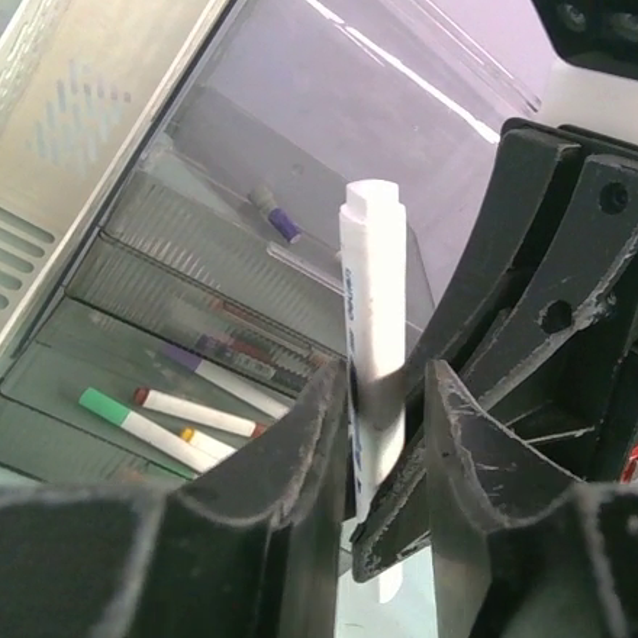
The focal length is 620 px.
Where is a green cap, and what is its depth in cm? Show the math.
Location: (93, 399)
Edge pixels: (83, 394), (125, 418)
Apparent size = sqrt((125 - 83)**2 + (418 - 394)**2) = 48 px
Real size ~ 3.0 cm
Depth = focal length * real size / apparent size = 620 * 3.0 / 48 = 38.8 cm
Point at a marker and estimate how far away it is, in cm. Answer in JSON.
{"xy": [370, 212], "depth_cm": 11.9}
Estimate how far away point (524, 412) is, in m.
0.180
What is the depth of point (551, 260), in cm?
16.1
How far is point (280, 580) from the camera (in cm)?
5.7
